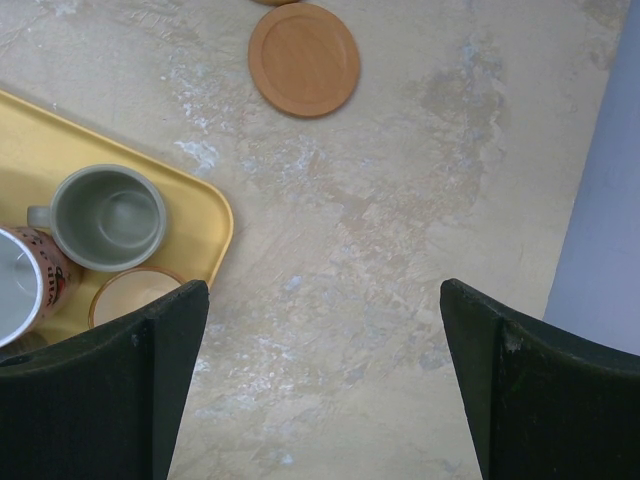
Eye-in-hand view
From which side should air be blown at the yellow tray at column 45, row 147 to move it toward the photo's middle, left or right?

left

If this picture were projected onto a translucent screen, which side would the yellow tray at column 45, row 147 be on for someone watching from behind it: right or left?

right

